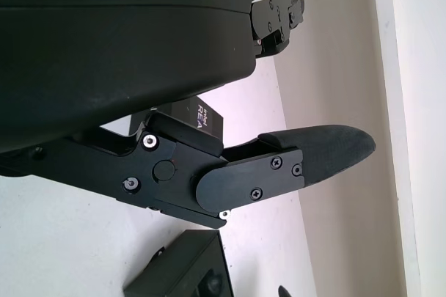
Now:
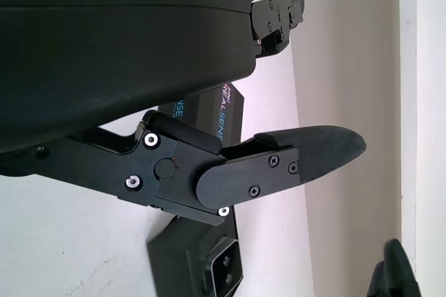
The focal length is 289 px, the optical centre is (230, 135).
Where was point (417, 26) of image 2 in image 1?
[396, 27]
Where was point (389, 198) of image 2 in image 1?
[384, 201]
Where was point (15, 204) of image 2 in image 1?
out of view
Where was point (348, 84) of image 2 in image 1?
[333, 90]
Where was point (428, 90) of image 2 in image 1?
[413, 90]
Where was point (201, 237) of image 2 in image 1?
[182, 277]
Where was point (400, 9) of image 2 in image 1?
[378, 11]
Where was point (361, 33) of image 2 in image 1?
[341, 37]
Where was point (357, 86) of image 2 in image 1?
[342, 91]
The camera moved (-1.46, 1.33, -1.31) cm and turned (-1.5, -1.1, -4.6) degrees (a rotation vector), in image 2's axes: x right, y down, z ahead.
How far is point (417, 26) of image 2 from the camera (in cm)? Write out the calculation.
In image 1: (396, 27)
Lens distortion: small
Corrected for the turn = (396, 27) rotated by (1.5, 1.1, 4.6) degrees = (414, 31)
Disparity in y = 31 - 26 = 5 px, too small to triangulate
Depth by eye ≈ 47.0 cm
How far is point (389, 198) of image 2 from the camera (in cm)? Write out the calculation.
In image 1: (384, 201)
Lens distortion: small
Corrected for the turn = (384, 201) rotated by (1.5, 1.1, 4.6) degrees = (385, 206)
Disparity in y = 206 - 198 = 8 px, too small to triangulate
Depth by eye ≈ 55.7 cm
